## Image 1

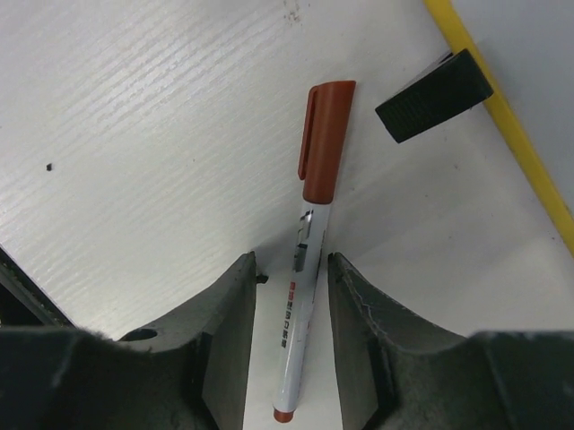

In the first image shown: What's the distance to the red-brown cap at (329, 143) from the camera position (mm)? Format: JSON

{"estimate_mm": 130}

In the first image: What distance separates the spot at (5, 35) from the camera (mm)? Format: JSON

{"estimate_mm": 131}

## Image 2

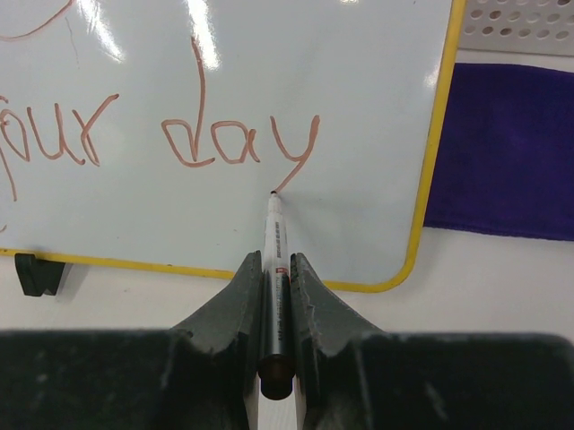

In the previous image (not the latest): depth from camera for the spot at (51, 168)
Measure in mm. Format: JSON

{"estimate_mm": 145}

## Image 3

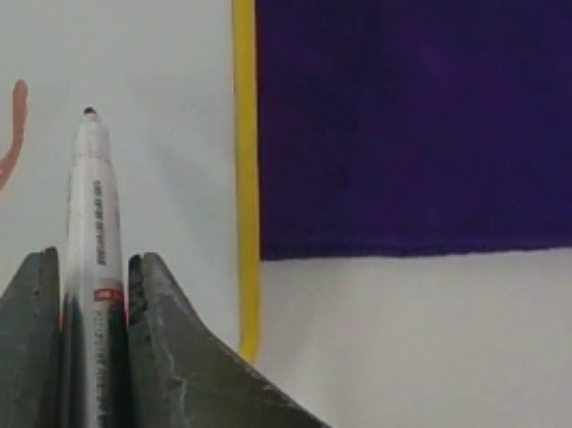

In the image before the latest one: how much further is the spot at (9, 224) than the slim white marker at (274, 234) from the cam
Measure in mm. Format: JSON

{"estimate_mm": 101}

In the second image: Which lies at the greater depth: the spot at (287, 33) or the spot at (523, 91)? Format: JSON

{"estimate": "spot at (523, 91)"}

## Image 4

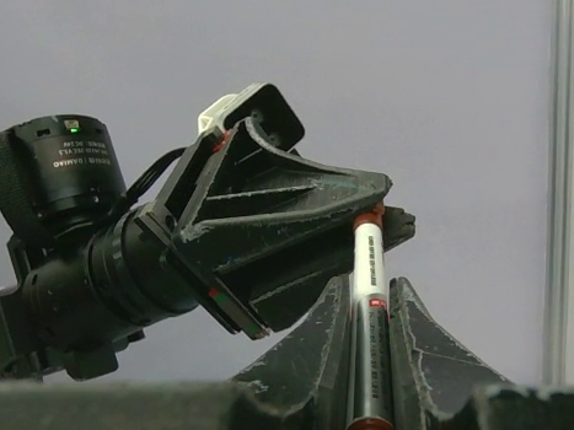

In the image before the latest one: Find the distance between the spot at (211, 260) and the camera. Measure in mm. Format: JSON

{"estimate_mm": 269}

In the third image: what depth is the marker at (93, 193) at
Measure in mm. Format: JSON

{"estimate_mm": 160}

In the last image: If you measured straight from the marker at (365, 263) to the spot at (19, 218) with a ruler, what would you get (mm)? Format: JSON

{"estimate_mm": 201}

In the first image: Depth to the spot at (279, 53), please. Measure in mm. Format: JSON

{"estimate_mm": 129}

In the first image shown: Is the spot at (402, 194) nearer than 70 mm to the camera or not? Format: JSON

{"estimate": false}

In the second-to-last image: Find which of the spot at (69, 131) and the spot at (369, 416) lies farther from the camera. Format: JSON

{"estimate": "spot at (369, 416)"}

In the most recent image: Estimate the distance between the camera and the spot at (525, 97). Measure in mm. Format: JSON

{"estimate_mm": 836}

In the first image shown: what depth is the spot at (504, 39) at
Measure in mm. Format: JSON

{"estimate_mm": 124}

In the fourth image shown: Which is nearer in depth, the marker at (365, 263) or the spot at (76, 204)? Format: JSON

{"estimate": "marker at (365, 263)"}

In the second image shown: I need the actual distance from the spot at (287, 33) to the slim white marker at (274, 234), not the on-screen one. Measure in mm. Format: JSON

{"estimate_mm": 99}

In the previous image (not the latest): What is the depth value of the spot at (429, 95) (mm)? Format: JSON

{"estimate_mm": 365}

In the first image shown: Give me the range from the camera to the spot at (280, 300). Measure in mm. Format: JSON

{"estimate_mm": 157}

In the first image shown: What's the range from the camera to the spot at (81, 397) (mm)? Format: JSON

{"estimate_mm": 36}

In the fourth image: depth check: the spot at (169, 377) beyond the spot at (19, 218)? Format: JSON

{"estimate": true}

